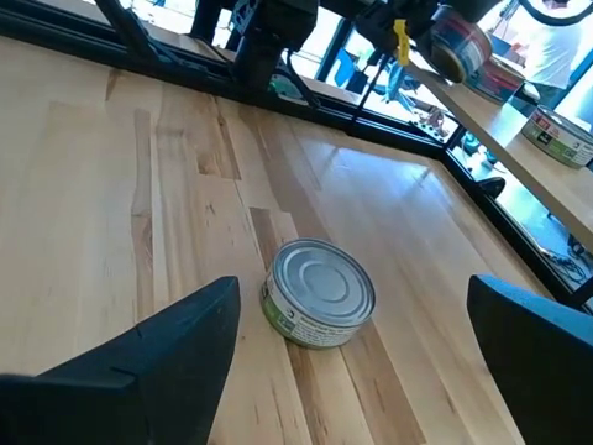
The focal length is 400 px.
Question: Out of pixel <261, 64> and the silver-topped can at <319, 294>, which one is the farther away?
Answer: Pixel <261, 64>

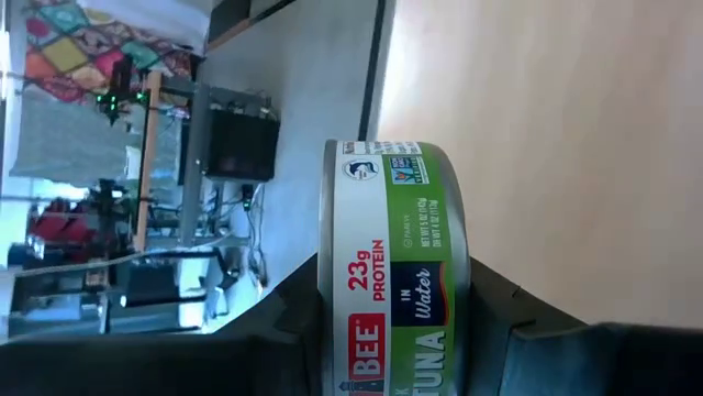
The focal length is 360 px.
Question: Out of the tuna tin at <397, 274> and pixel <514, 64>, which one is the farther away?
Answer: Pixel <514, 64>

